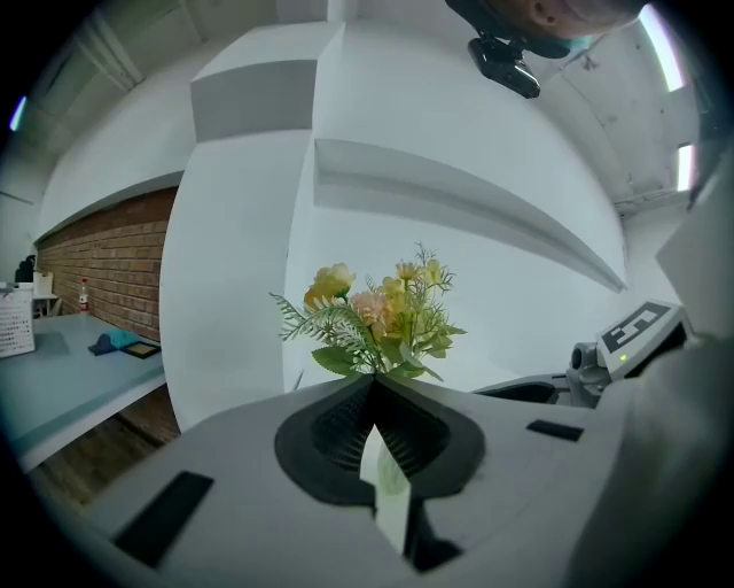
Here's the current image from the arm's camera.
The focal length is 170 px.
Depth-wise, of point <437, 204> and point <210, 256>, the nearer is point <210, 256>.
The z-distance from the camera to point <275, 340> is 35.2 cm.
The range from the camera to point <505, 186> is 49.9 cm.
